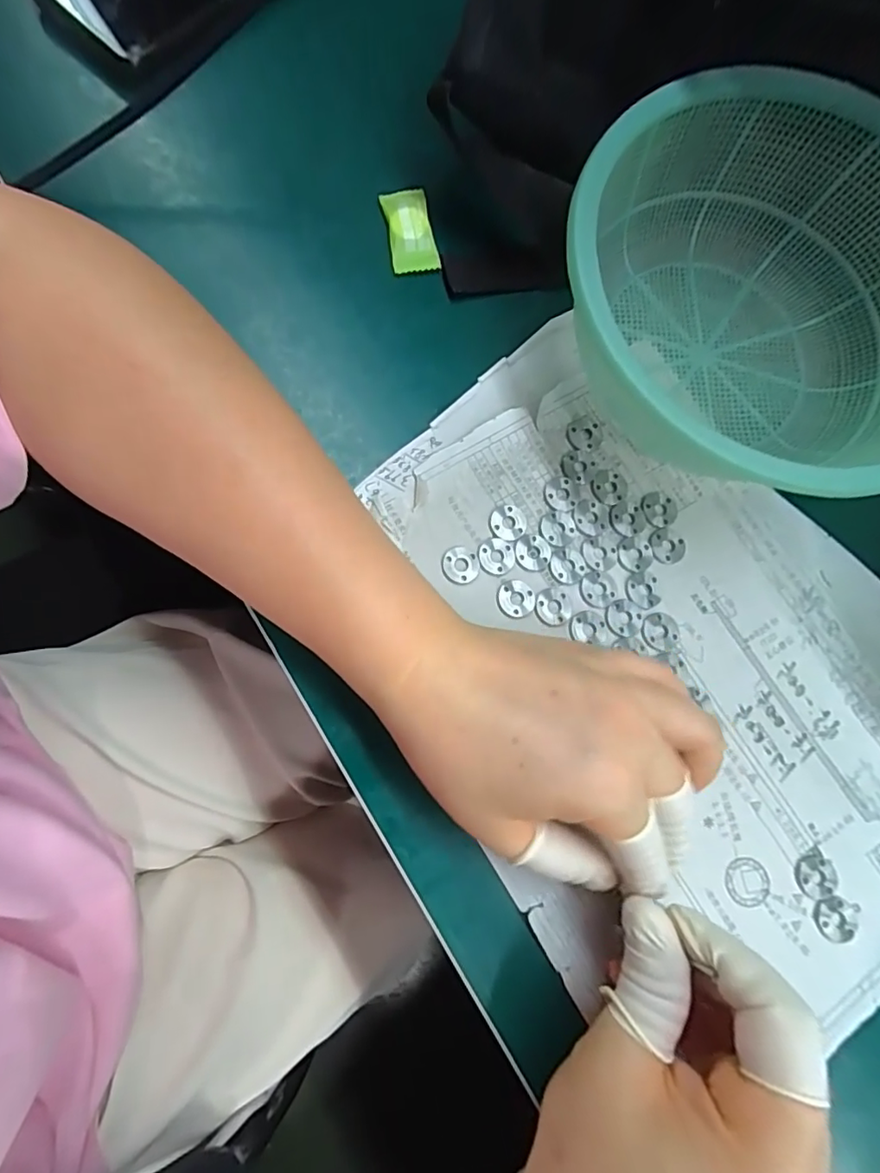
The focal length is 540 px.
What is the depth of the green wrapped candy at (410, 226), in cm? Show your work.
Edge pixels: (401, 191), (418, 273)
Actual span ≈ 4.3 cm
Span in pixels = √((418 - 401)² + (273 - 191)²) = 84 px
Depth = focal length · actual span / span in pixels = 540 · 4.3 / 84 = 27.6 cm
